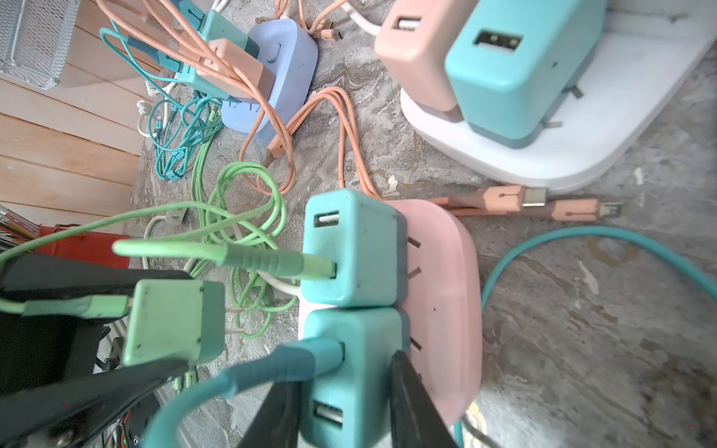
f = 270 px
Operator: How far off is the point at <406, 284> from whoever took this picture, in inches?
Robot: 4.6 in
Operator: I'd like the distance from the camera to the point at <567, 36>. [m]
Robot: 0.074 m
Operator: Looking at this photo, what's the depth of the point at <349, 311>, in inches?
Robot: 3.5 in
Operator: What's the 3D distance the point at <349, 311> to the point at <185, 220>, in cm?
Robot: 34.3 cm
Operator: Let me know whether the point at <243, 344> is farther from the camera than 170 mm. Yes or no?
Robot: Yes
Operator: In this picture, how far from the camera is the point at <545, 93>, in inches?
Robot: 3.4 in
